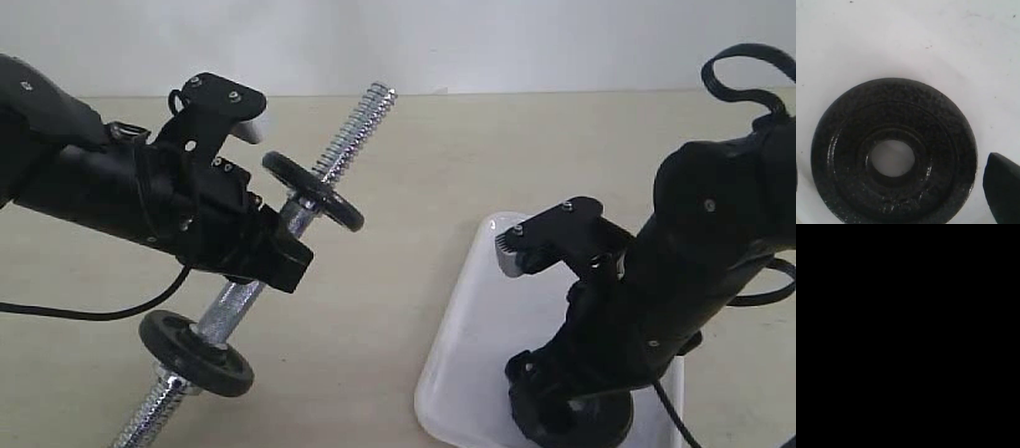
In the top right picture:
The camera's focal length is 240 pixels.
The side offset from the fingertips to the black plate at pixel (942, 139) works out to 2.7 cm to the right.
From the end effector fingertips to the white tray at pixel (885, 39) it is 7.1 cm.
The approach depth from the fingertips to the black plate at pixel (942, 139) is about 1.2 cm.
